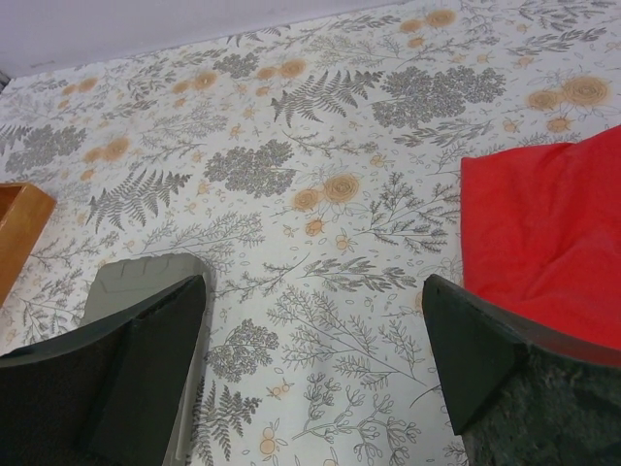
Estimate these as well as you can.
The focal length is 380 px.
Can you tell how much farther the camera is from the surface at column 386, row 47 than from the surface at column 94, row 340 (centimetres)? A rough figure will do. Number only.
44

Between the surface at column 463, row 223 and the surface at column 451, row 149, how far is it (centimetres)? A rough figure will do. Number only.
10

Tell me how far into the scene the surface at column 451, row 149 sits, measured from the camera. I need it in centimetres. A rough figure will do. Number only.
41

